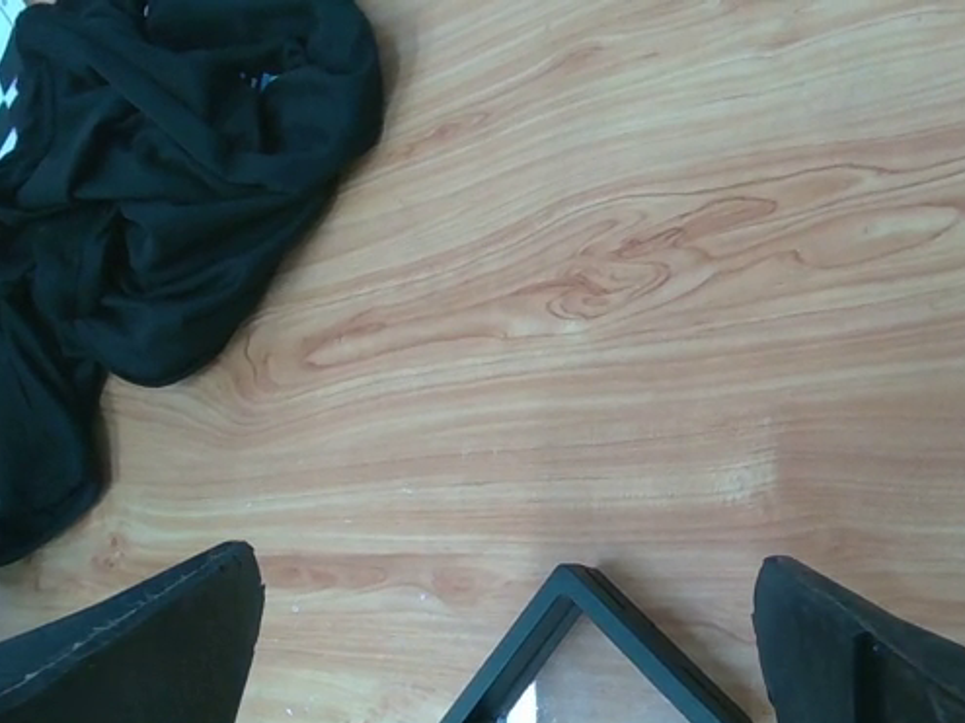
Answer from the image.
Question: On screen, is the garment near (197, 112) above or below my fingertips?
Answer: Above.

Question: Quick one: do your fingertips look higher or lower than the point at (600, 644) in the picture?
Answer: Higher.

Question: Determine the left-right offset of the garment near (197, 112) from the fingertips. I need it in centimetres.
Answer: Left: 13.8 cm.

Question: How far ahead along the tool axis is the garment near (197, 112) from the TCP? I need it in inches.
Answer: 10.0 in.

